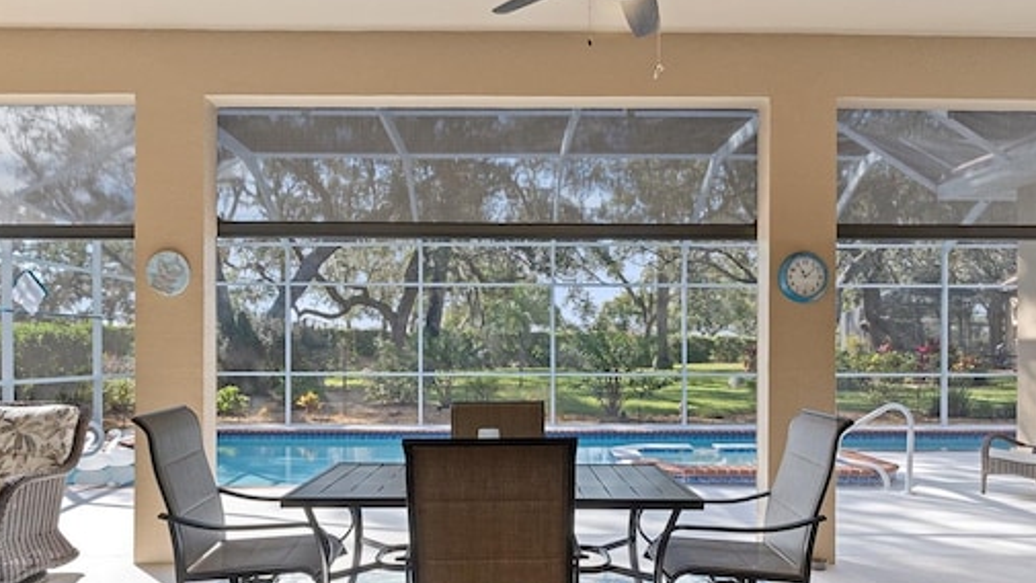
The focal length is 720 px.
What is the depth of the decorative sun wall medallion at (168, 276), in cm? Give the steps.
Edge pixels: (168, 248), (168, 297)
True size ≈ 31.4 cm
Size in the image = 297 − 248 = 49 px
Depth = focal length × true size ÷ size in the image = 720 × 31.4 ÷ 49 = 461.4 cm
